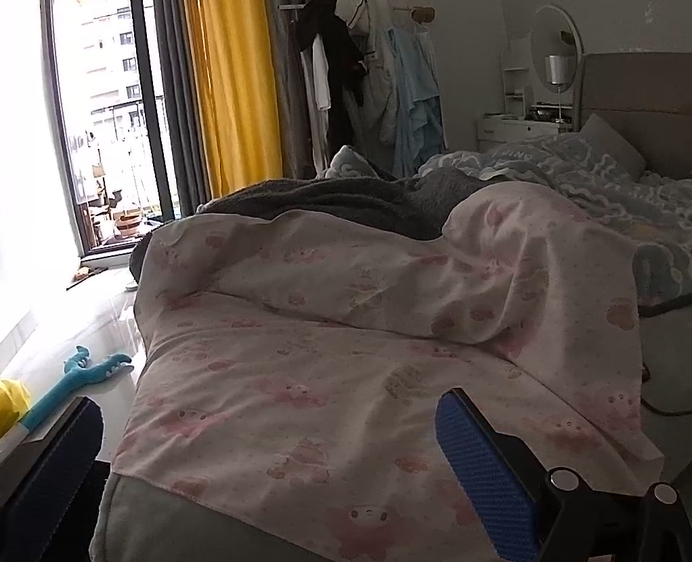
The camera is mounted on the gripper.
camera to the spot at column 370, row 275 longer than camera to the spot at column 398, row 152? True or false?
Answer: False
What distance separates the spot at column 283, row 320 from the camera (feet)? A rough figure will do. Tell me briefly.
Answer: Close to 2 feet.
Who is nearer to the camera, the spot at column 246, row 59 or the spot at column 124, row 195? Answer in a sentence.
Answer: The spot at column 246, row 59 is closest.
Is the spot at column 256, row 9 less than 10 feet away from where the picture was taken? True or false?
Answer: True
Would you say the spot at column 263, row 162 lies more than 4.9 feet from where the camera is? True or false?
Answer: True
